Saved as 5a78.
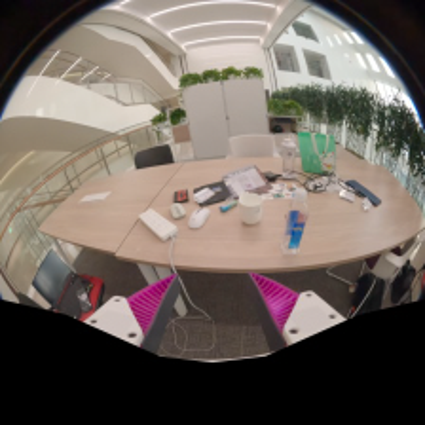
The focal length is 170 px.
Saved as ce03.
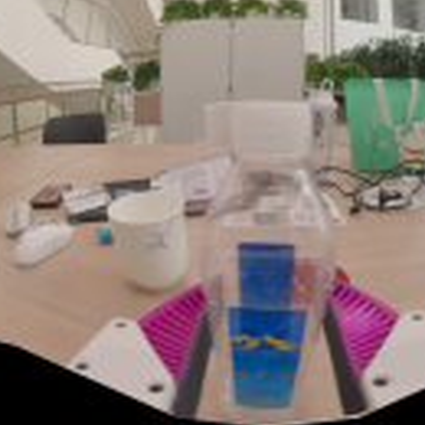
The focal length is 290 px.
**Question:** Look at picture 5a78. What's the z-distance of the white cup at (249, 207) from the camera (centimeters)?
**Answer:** The white cup at (249, 207) is at a depth of 55.6 cm.

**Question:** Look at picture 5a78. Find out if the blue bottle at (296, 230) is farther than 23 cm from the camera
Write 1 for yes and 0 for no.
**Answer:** 1

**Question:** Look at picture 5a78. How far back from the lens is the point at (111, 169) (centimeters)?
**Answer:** The estimated depth of the point at (111, 169) from the camera is 355.2 cm.

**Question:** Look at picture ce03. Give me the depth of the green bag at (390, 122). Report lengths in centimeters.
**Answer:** The distance from the camera to the green bag at (390, 122) comes out to 59.5 cm.

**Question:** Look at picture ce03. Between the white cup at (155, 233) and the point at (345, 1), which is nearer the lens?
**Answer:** Of the point at (345, 1) and the white cup at (155, 233), the one in front from the camera's view is the white cup at (155, 233).

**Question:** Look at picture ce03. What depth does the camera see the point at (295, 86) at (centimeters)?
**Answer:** The depth of the point at (295, 86) is 266.2 cm.

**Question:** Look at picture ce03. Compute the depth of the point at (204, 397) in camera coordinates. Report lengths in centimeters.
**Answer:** Along the camera's viewing axis, the point at (204, 397) is 18.9 cm out.

